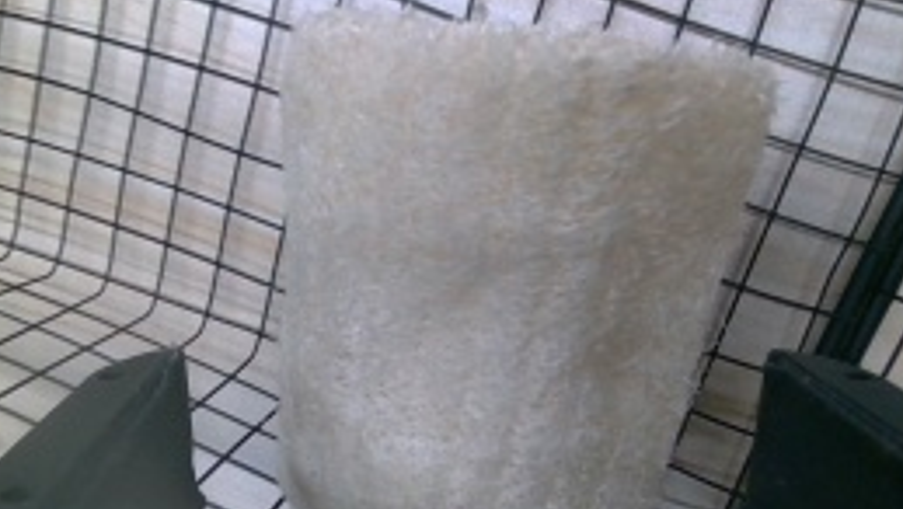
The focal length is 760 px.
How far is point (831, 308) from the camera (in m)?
0.14
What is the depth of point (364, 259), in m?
0.09
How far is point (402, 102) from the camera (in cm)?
8.6
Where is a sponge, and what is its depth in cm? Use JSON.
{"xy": [521, 162], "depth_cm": 8.2}
